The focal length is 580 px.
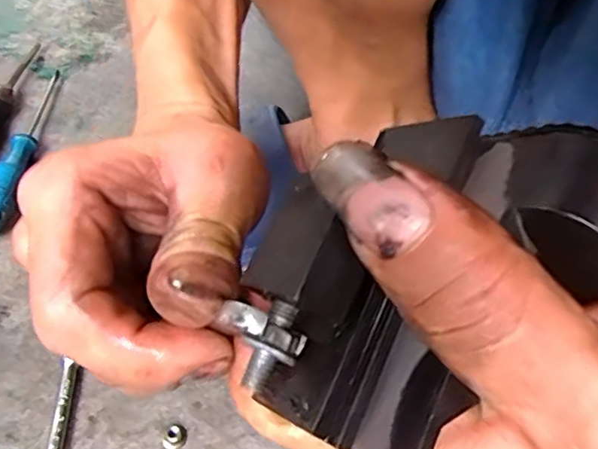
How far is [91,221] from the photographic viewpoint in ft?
0.510

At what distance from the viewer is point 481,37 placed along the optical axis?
0.888 ft

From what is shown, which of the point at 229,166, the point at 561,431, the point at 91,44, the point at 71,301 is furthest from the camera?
the point at 91,44

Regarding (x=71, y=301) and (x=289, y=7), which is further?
(x=289, y=7)

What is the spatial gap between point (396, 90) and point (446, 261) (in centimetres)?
23.7

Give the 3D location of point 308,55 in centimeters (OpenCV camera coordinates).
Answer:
(0.4, -8.9, 30.7)

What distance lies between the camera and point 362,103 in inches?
13.14

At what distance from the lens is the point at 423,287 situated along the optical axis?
0.376 ft

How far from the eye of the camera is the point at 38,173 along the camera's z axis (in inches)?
6.37

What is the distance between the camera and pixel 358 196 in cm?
11.8

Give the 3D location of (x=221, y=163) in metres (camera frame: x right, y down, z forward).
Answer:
(-0.022, -0.018, 0.164)

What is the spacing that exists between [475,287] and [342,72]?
0.222 metres

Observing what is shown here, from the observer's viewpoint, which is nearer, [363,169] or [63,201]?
[363,169]

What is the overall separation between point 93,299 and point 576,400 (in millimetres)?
105

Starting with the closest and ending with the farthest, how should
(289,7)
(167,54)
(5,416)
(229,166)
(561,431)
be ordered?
(561,431)
(229,166)
(167,54)
(289,7)
(5,416)

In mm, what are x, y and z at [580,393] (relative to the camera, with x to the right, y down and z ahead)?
(48, 29, 112)

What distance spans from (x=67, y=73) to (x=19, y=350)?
297 mm

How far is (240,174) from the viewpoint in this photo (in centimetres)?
16.7

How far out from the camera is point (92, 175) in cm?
16.3

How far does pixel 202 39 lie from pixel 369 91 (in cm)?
10.8

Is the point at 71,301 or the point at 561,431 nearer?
the point at 561,431

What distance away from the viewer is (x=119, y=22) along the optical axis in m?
0.612

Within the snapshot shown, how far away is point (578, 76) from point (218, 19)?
0.153 meters
